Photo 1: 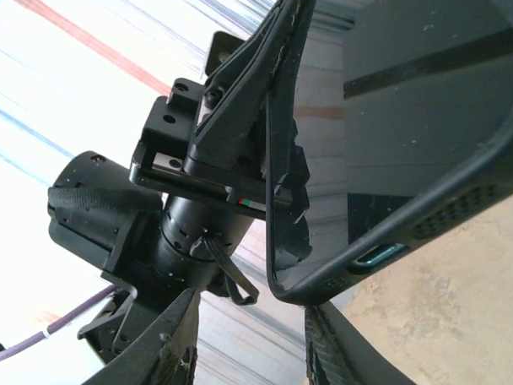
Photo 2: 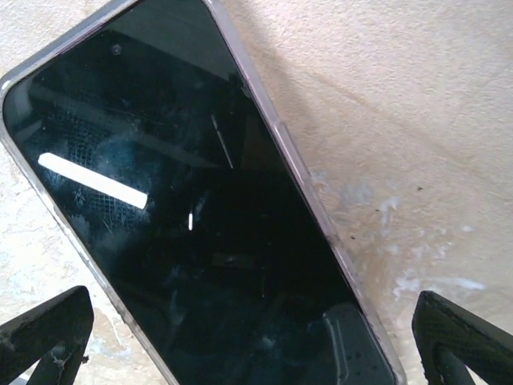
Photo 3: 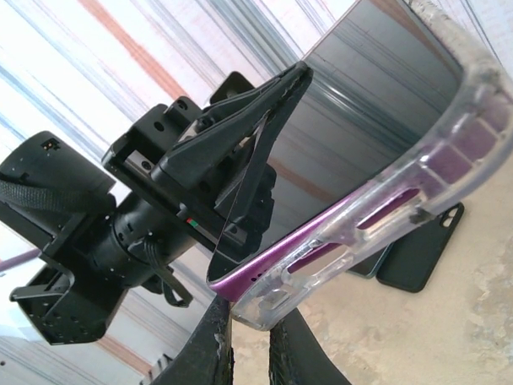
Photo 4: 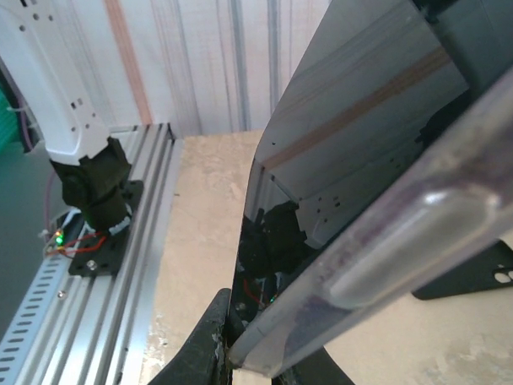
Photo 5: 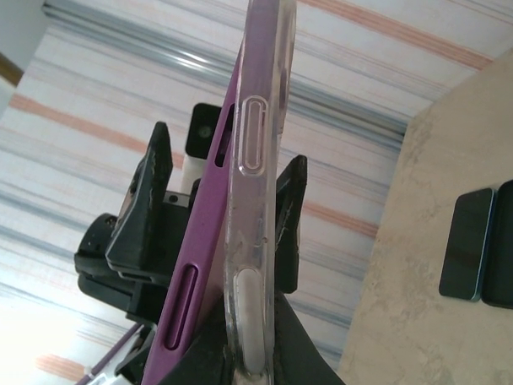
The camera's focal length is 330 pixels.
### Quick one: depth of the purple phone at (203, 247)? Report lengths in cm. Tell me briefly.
Roughly 8.9 centimetres from the viewpoint.

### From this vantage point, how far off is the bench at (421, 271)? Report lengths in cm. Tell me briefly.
Approximately 52.9 centimetres.

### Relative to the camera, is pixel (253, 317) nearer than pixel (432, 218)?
yes

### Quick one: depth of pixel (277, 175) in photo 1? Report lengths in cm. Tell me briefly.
Estimated at 10.8 centimetres.

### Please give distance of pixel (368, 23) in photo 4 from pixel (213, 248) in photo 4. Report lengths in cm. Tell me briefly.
Straight line: 44.0 centimetres.

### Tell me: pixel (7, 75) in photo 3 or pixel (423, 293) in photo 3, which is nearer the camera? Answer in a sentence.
Pixel (423, 293) in photo 3 is nearer the lens.

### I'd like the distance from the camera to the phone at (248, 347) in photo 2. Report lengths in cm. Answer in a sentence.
I'd say 10.7 centimetres.

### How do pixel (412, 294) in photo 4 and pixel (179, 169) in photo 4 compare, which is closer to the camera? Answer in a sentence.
That would be pixel (412, 294) in photo 4.

